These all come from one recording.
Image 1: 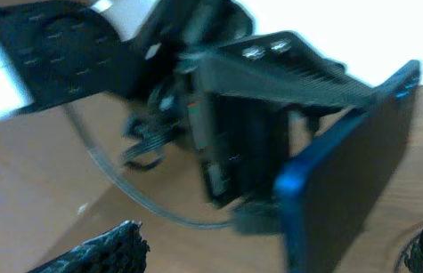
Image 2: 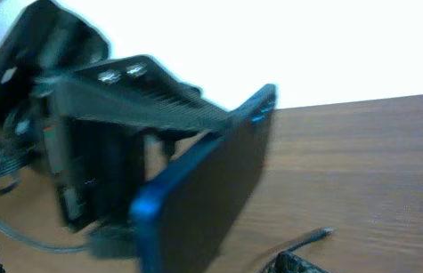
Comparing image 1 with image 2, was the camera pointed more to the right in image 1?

no

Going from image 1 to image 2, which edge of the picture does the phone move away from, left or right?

right

